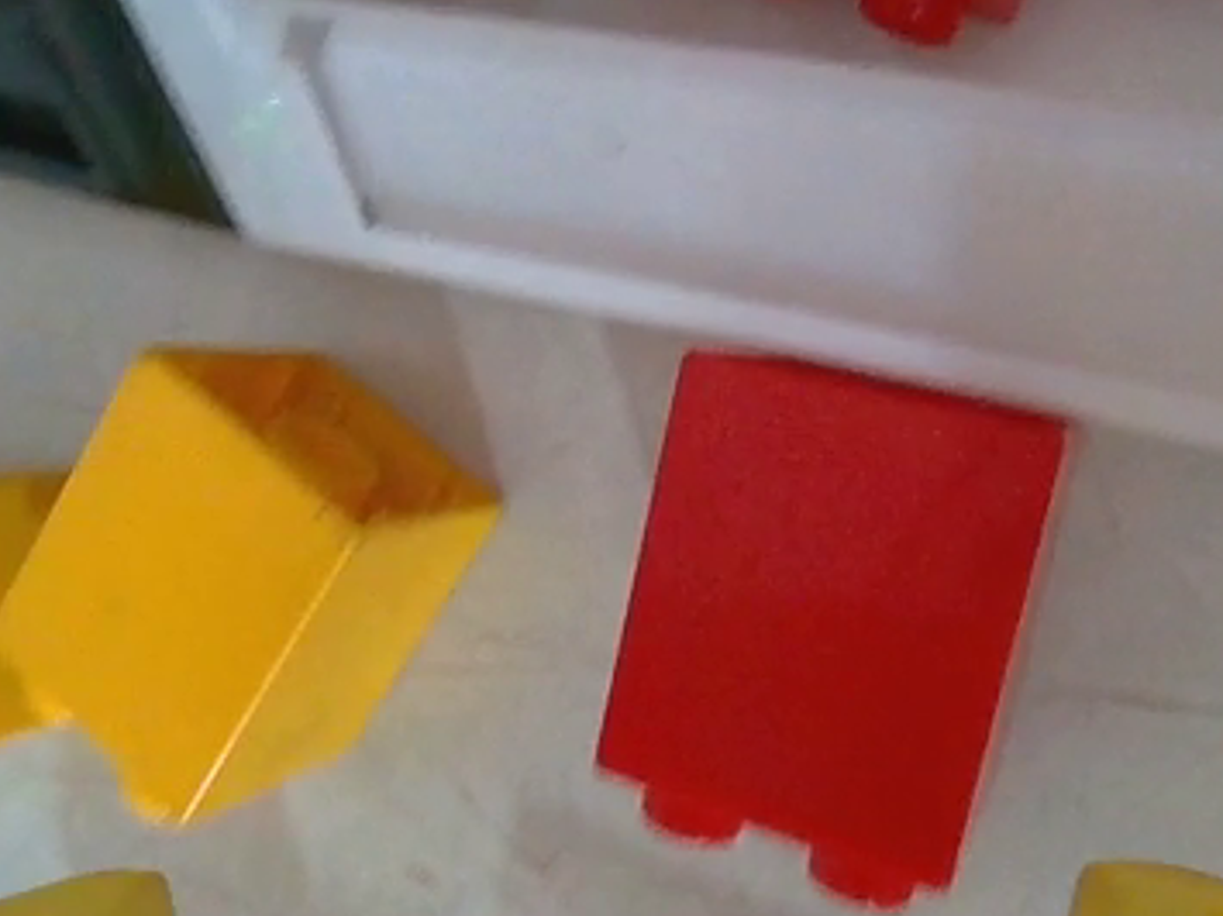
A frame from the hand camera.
<question>I'm curious how wide the loose red lego is. Report lengths in m. No need to be exact.</question>
<answer>about 0.03 meters</answer>
